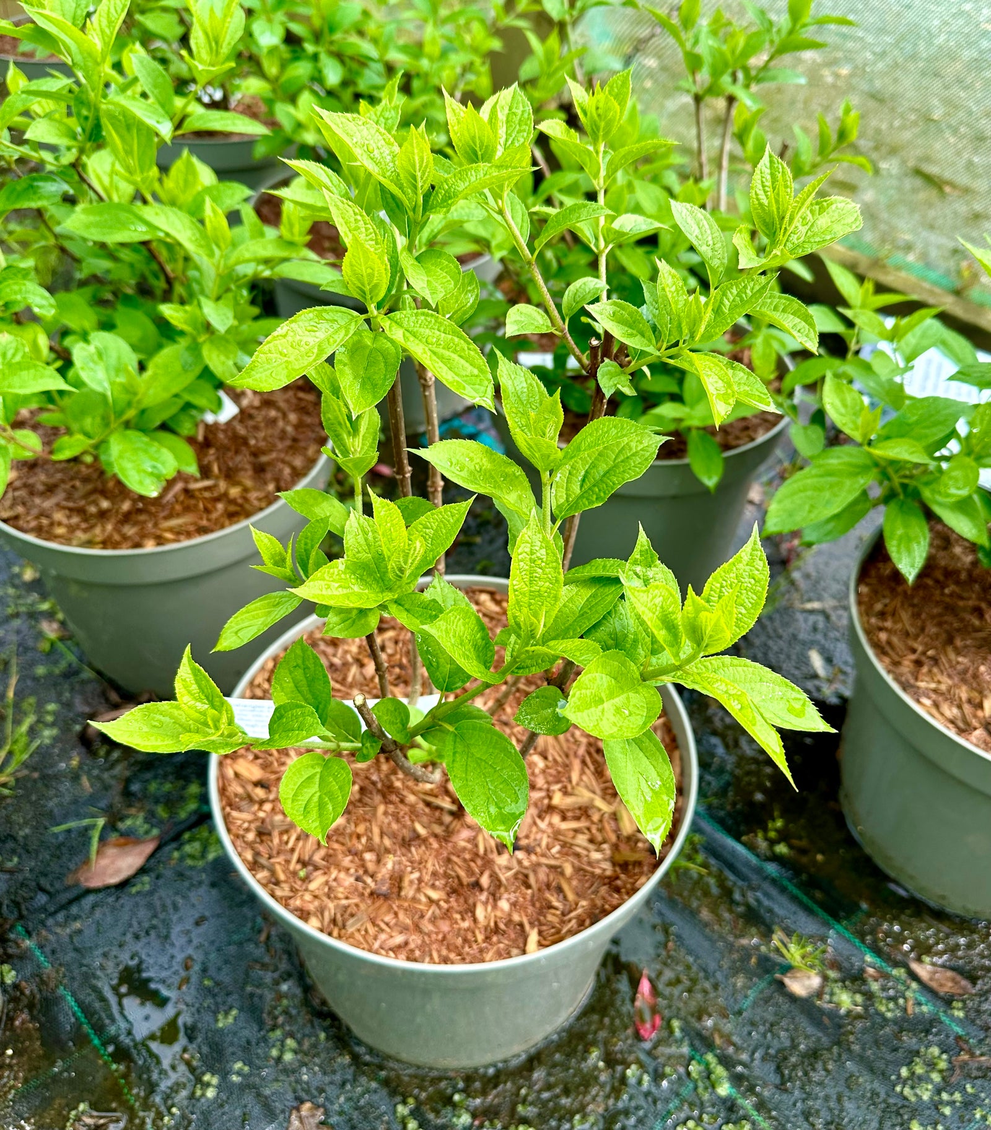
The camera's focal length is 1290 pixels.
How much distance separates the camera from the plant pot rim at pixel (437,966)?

approximately 59.8 cm

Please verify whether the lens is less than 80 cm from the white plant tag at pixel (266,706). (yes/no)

yes

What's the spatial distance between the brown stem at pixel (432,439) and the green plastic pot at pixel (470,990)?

approximately 27.4 cm

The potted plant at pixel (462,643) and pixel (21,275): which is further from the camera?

pixel (21,275)

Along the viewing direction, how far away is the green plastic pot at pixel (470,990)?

approximately 63.3 cm

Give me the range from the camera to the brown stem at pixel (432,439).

approximately 56.7 cm

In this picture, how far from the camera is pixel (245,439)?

approximately 87.2 cm

